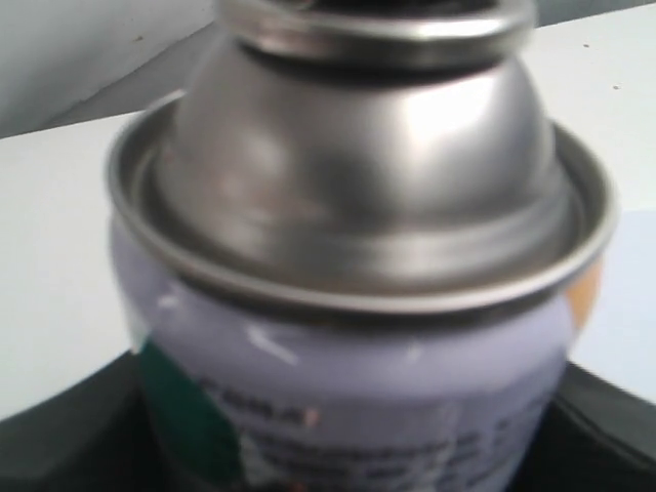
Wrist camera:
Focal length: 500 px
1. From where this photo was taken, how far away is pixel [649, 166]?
14.0 inches
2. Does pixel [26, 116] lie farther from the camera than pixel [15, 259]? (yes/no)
Yes
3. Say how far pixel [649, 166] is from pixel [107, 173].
15.3 inches
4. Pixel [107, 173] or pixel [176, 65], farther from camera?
Pixel [176, 65]
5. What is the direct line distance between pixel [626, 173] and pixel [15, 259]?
16.6 inches
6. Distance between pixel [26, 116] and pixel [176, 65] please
6.3 inches
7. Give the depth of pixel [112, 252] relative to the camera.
13.4 inches
